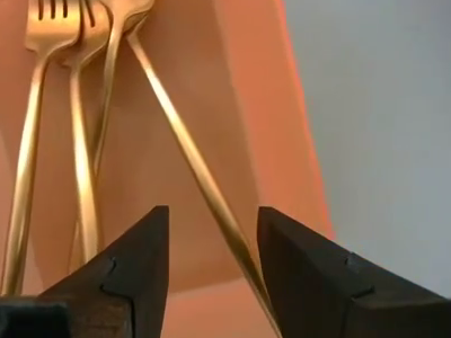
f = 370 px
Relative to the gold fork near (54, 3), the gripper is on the right.
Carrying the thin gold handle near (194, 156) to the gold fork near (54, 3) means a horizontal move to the left in the frame.
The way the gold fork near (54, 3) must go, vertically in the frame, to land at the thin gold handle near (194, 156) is down.
